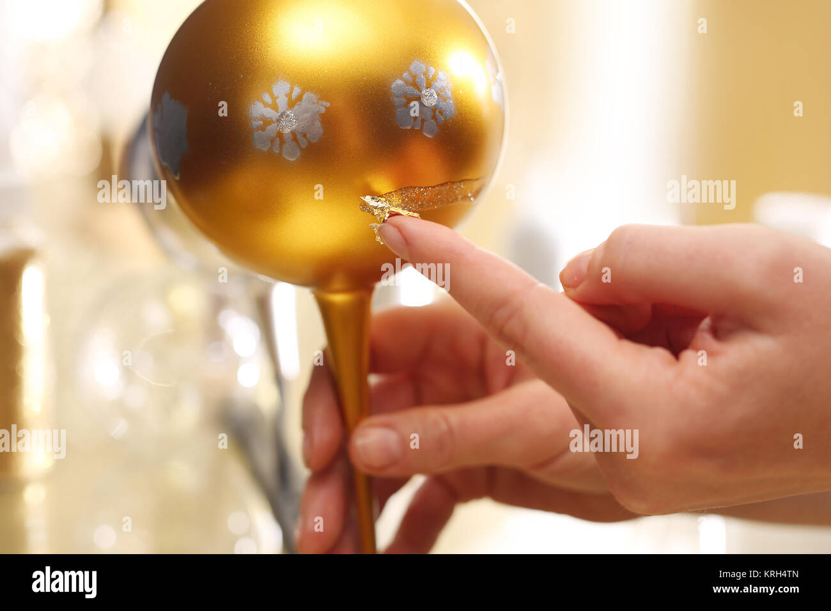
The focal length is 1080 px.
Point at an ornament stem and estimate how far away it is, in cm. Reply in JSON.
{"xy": [351, 382], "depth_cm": 29.3}
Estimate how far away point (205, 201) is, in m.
0.242
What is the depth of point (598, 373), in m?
0.221
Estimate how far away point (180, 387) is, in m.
0.364
